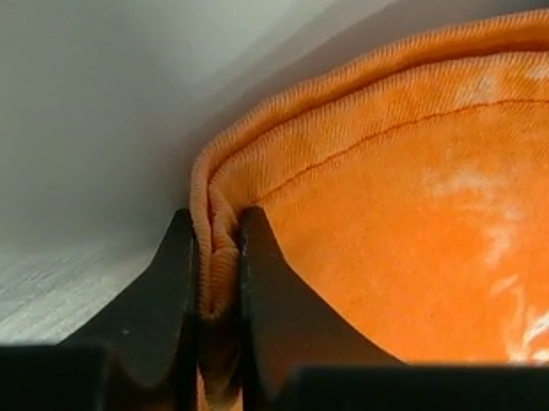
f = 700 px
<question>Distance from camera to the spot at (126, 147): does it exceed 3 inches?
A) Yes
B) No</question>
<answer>A) Yes</answer>
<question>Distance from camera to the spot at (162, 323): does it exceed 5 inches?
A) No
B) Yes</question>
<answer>A) No</answer>
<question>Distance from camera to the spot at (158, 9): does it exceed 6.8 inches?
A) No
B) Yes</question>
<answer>A) No</answer>
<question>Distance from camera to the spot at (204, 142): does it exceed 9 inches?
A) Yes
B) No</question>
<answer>B) No</answer>
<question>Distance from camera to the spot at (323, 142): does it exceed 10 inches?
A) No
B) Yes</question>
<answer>A) No</answer>
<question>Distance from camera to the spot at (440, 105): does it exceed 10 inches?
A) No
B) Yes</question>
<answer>A) No</answer>
